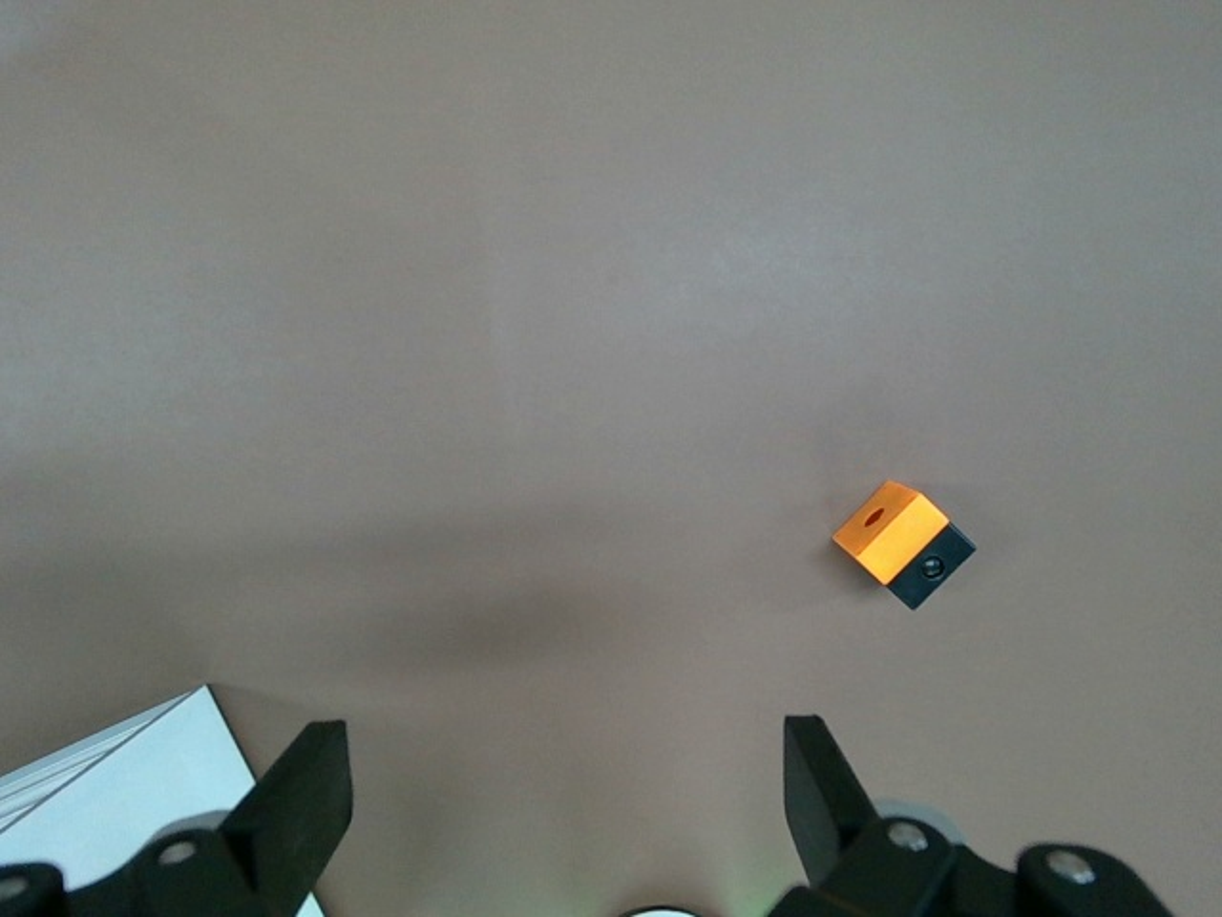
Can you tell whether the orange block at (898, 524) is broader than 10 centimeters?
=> no
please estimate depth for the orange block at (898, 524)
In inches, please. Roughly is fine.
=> Approximately 23 inches.
